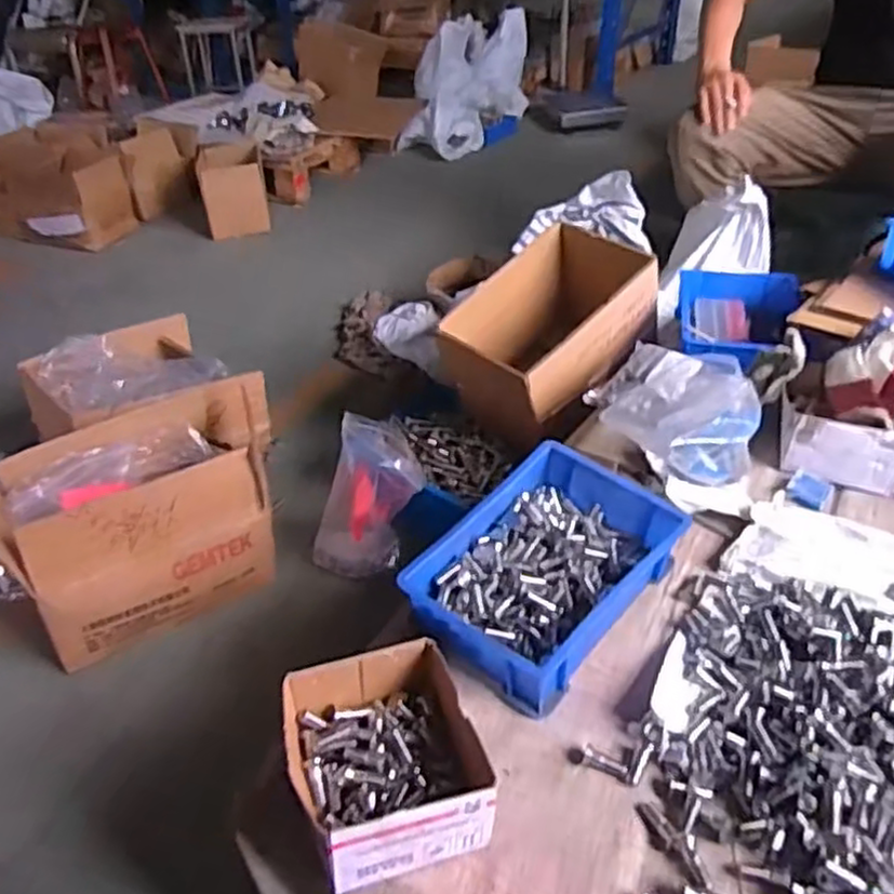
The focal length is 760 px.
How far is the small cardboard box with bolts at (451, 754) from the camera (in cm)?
61.7
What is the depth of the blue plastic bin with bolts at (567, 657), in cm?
77.0
